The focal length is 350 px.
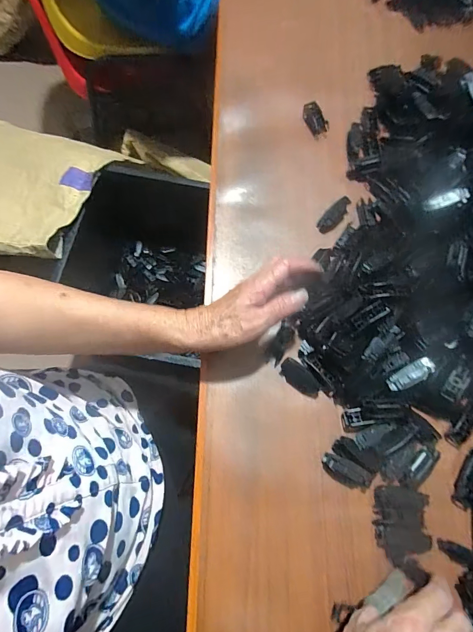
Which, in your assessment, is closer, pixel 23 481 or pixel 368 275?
pixel 23 481

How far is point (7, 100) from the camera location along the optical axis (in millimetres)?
1500

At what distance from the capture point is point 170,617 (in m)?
0.75

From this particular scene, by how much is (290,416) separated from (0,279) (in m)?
0.31

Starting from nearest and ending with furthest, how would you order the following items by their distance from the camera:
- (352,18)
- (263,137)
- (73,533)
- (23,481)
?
(23,481) → (73,533) → (263,137) → (352,18)

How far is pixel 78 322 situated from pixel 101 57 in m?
0.76

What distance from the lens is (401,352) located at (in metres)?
0.37

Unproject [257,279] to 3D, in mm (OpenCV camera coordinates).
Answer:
(20, -35, 336)

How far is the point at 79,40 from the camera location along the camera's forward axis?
2.492 feet

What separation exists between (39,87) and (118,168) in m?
0.97

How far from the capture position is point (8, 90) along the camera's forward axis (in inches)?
57.78

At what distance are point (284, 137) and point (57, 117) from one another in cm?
139.2

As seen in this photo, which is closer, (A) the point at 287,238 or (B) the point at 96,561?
(B) the point at 96,561

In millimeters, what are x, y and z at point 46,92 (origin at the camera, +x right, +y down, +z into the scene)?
(-758, -889, 1421)

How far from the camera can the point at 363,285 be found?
359 mm

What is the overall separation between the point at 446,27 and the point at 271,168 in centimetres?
42.6

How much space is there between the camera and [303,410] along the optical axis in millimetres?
376

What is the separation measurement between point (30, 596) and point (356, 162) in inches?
21.69

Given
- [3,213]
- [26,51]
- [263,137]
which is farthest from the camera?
[26,51]

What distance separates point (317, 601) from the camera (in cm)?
31.9

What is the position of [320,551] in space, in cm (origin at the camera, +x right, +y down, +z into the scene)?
(8.1, 22.7, 32.9)

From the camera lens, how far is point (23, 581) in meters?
0.24

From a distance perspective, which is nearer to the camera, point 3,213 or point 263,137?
point 263,137
